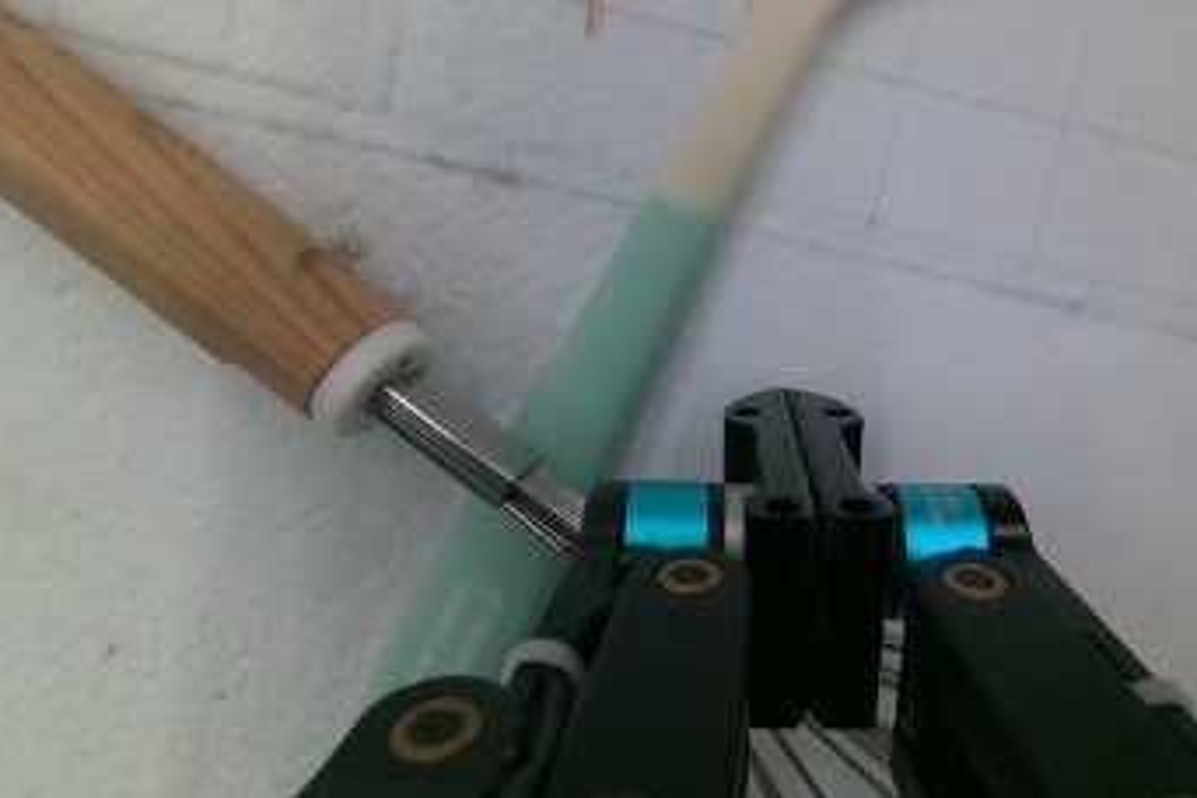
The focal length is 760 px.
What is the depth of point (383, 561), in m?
0.120
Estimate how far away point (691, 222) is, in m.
0.112
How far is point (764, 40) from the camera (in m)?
0.108
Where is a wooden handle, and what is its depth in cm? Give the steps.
Pixel: (85, 162)
Edges: (102, 267), (190, 149)
Apparent size = sqrt((190 - 102)^2 + (267 - 149)^2) = 147 px
Actual size ≈ 1.9 cm
Distance = focal length * actual size / apparent size = 760 * 1.9 / 147 = 9.8 cm
